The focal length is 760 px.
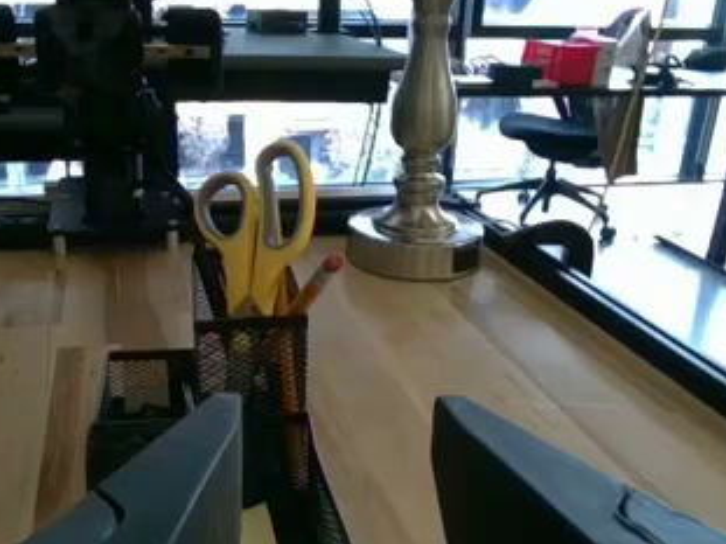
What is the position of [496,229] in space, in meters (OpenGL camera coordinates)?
(0.125, 0.040, -0.750)

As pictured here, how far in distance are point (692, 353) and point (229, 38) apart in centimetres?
92.4

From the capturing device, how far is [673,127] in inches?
161.40

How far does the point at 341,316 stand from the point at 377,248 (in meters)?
0.107

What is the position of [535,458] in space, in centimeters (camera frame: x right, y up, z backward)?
(1.9, -2.1, -8.6)

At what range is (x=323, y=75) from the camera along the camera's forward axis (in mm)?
1090

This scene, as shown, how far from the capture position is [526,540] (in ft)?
0.255

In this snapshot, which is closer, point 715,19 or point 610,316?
point 610,316

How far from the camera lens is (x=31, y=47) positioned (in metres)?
0.543

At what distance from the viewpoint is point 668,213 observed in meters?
3.892

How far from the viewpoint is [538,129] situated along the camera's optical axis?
3.486 meters

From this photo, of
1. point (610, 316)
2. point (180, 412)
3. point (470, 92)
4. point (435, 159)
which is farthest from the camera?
point (470, 92)

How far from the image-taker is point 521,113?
3653 millimetres

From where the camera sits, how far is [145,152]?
2.388 ft

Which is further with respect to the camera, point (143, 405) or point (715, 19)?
point (715, 19)

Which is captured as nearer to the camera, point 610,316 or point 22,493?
point 22,493

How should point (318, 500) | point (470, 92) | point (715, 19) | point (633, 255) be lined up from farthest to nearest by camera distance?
point (715, 19)
point (633, 255)
point (470, 92)
point (318, 500)

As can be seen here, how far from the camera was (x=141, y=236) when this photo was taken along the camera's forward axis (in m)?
0.714

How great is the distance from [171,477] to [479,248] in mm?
647

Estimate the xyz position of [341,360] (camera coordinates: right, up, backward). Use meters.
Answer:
(-0.016, -0.062, -0.526)

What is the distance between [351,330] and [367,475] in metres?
0.182

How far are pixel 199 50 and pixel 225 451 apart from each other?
21.57 inches

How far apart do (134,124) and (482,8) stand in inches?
127.68
